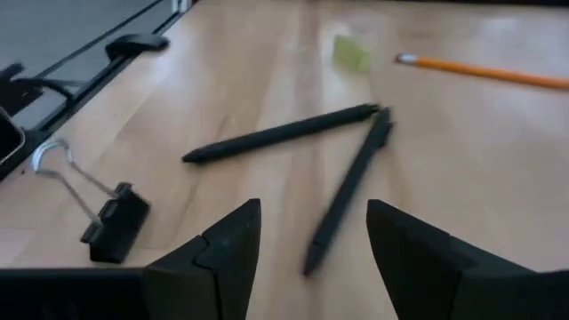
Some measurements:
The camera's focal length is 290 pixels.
1. Which edge of the image, left or right, is the green eraser closer to than the gripper is? Answer in JSON.
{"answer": "right"}
2. If a tool sits on the left side of the green eraser in the camera's view and pushes it sideways, will the green eraser move away from the gripper? Answer in JSON.
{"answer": "yes"}
